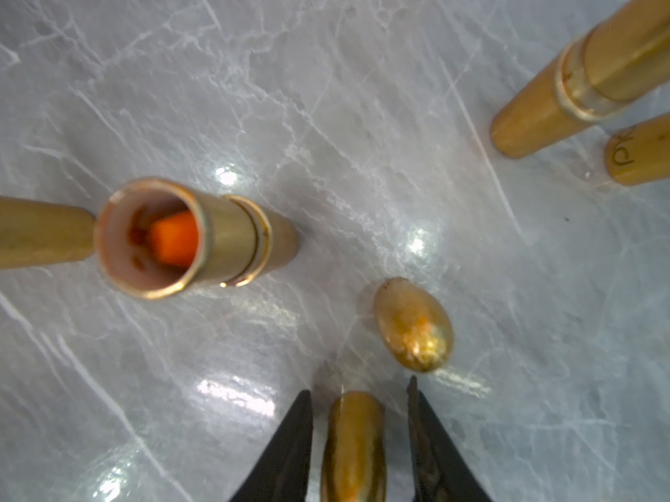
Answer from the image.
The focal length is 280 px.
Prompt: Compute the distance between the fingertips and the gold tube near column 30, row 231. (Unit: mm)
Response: 108 mm

